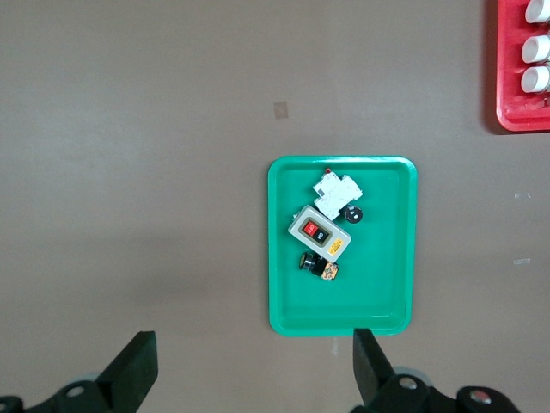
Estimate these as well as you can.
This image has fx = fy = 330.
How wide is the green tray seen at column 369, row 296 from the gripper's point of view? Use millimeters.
roughly 261 millimeters
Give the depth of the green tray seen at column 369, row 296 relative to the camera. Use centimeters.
roughly 63.6 centimeters
